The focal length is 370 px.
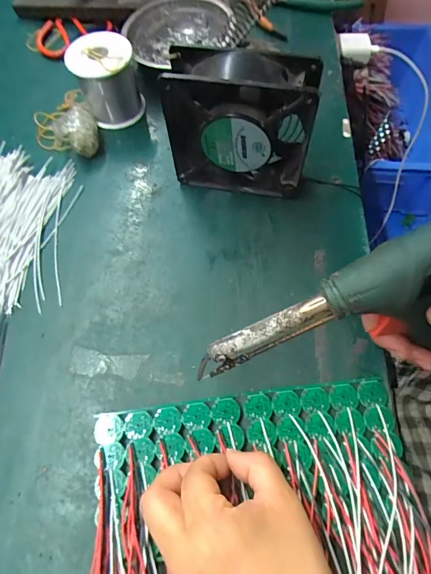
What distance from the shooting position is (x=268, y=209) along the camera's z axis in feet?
1.18

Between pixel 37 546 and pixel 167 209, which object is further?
pixel 167 209

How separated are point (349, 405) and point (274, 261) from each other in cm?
13.4

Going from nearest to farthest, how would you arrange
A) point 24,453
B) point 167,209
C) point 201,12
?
point 24,453, point 167,209, point 201,12

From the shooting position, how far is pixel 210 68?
0.928 feet

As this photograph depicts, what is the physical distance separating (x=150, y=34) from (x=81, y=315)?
1.214 ft

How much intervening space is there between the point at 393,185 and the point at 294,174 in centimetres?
60.4

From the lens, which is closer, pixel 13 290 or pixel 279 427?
pixel 279 427

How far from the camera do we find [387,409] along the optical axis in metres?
0.28

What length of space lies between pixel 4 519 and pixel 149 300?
187 mm

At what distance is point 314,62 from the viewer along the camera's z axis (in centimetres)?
27.1

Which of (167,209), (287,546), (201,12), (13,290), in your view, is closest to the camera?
(287,546)

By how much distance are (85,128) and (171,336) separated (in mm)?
232

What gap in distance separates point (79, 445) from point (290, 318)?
0.604ft

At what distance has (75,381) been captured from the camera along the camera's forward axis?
0.968 ft

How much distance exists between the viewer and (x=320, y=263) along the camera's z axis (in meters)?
0.33

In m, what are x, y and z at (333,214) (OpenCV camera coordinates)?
(0.113, -0.069, 0.356)

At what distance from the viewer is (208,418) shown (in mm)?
275

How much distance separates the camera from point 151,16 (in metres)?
0.46

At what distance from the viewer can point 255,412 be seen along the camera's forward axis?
276 mm

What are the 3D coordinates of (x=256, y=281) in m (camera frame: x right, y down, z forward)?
(0.036, -0.005, 0.327)

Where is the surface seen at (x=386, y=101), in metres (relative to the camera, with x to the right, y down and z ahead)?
(0.439, -0.477, 0.952)

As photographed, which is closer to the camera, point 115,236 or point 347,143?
point 115,236
